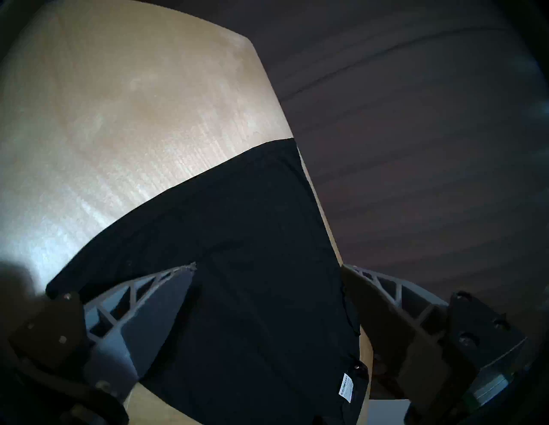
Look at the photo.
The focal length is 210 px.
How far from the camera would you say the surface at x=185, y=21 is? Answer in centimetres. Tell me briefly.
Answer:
The surface at x=185, y=21 is at a depth of 25.4 cm.
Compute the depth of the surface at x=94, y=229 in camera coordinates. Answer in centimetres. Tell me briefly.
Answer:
The range from the camera to the surface at x=94, y=229 is 13.1 cm.
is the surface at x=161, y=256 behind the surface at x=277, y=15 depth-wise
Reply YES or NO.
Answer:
NO
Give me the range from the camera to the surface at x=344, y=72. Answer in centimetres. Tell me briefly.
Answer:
Along the camera's viewing axis, the surface at x=344, y=72 is 84.0 cm out.
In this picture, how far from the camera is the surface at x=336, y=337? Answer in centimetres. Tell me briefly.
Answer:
The surface at x=336, y=337 has a depth from the camera of 44.7 cm.
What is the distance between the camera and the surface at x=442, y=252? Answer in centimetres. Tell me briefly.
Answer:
From the viewpoint of this photo, the surface at x=442, y=252 is 102.1 cm away.
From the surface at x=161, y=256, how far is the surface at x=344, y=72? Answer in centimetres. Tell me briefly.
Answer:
As the crow flies, the surface at x=161, y=256 to the surface at x=344, y=72 is 101.8 cm.
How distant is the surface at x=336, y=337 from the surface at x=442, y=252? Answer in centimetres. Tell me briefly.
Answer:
The distance of the surface at x=442, y=252 from the surface at x=336, y=337 is about 97.8 cm.
